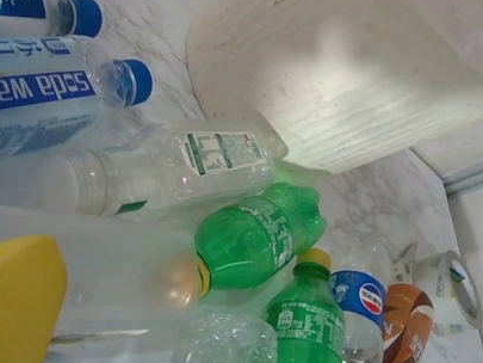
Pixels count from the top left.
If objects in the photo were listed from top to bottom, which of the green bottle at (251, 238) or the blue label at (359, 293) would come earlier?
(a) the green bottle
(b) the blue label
a
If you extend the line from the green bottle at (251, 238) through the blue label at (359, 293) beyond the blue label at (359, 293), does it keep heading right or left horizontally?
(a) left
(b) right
b
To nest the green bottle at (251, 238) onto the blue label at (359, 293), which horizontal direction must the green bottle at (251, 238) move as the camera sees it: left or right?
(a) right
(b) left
a
